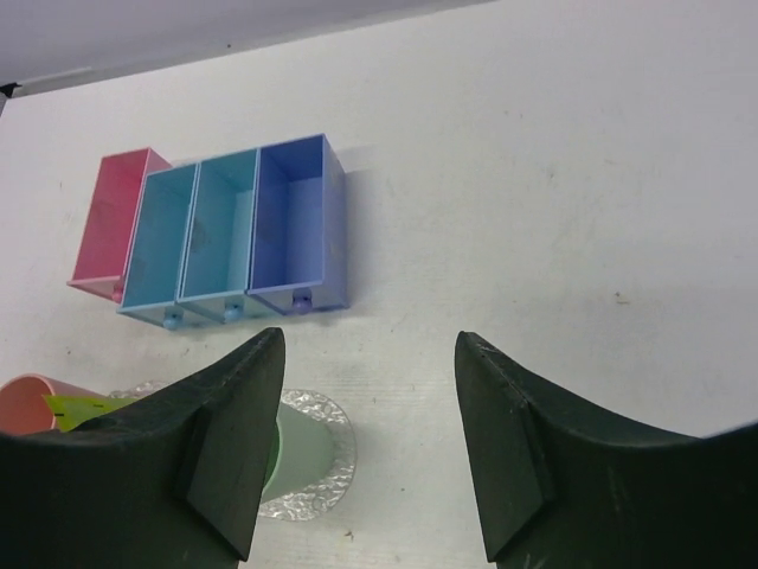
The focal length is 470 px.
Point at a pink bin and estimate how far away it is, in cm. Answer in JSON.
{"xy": [107, 240], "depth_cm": 54.3}
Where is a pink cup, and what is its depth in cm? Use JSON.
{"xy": [25, 411], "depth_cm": 42.5}
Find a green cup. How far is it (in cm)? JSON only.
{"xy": [301, 456], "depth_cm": 34.5}
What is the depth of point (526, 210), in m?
0.46
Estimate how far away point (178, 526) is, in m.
0.07
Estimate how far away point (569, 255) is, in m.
0.43
